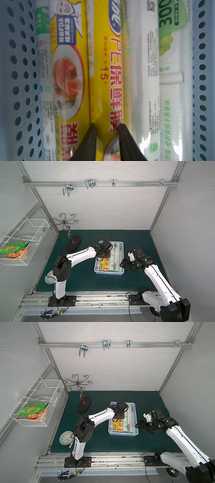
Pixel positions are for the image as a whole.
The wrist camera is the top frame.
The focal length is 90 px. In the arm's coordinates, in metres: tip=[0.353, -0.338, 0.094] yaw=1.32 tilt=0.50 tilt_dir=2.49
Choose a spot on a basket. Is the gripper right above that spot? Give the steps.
Basket: at (15, 83)
Spot straight below the gripper: (108, 129)
Gap right in the image ≈ -0.095 m
Gap up in the image ≈ 0.046 m
Image right, in the arm's axes = (cos(yaw), sin(yaw)) = (cos(1.32), sin(1.32)) = (0.248, 0.969)
Image up, in the arm's axes = (-sin(yaw), cos(yaw)) = (-0.969, 0.248)
Move = gap right × image right + gap up × image up = -0.095 × (0.248, 0.969) + 0.046 × (-0.969, 0.248) = (-0.068, -0.081) m
Target = tip + move = (0.353, -0.338) + (-0.068, -0.081) = (0.285, -0.419) m
Distance to move = √((-0.068)² + (-0.081)²) = 0.106 m
Lined up (within 0.02 m)? 0.106 ≥ 0.02, so no
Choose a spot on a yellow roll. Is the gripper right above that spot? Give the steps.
Yellow roll: at (105, 83)
Spot straight below the gripper: (108, 129)
Gap right in the image ≈ -0.006 m
Gap up in the image ≈ 0.046 m
Image right, in the arm's axes = (cos(yaw), sin(yaw)) = (cos(1.32), sin(1.32)) = (0.248, 0.969)
Image up, in the arm's axes = (-sin(yaw), cos(yaw)) = (-0.969, 0.248)
Move = gap right × image right + gap up × image up = -0.006 × (0.248, 0.969) + 0.046 × (-0.969, 0.248) = (-0.046, 0.006) m
Target = tip + move = (0.353, -0.338) + (-0.046, 0.006) = (0.307, -0.332) m
Distance to move = √((-0.046)² + 0.006²) = 0.046 m
Lined up (within 0.02 m)? 0.046 ≥ 0.02, so no
